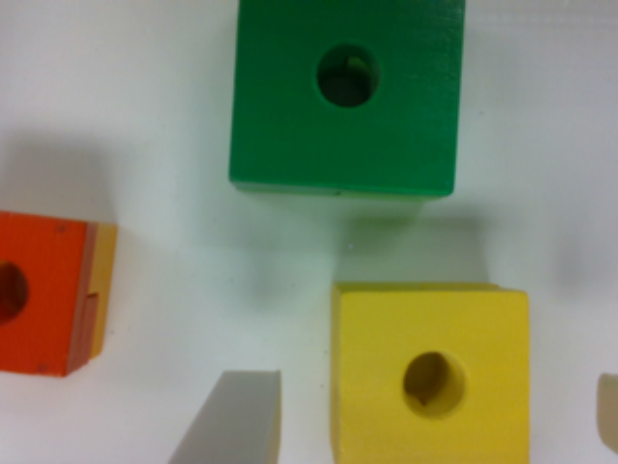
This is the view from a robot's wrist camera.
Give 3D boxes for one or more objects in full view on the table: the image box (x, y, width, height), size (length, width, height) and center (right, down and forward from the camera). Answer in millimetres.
yellow block: [89, 222, 29, 138], [38, 4, 15], [-59, 17, 170] mm

